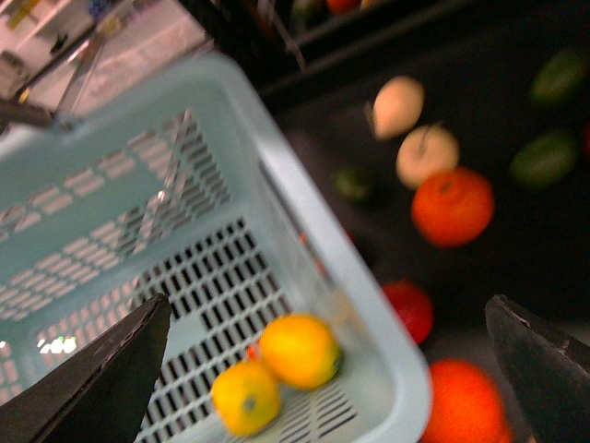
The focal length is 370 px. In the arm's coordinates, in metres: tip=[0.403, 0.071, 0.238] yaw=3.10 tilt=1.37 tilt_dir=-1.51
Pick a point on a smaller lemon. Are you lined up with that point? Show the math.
Smaller lemon: at (244, 391)
Where the gripper would land if lowered straight down: (418, 434)
Error right in the picture ≈ -0.143 m
Error up in the picture ≈ 0.070 m
Picture right, in the arm's axes = (cos(yaw), sin(yaw)) = (cos(3.10), sin(3.10)) = (-0.999, 0.042)
Picture up, in the arm's axes = (-sin(yaw), cos(yaw)) = (-0.042, -0.999)
Move = error right · picture right + error up · picture up = -0.143 · (-0.999, 0.042) + 0.070 · (-0.042, -0.999) = (0.140, -0.076) m
New position = tip + move = (0.403, 0.071) + (0.140, -0.076) = (0.543, -0.005) m
Distance to move = √(0.140² + (-0.076)²) = 0.159 m
Lined up (within 0.02 m)? 0.159 ≥ 0.02, so no
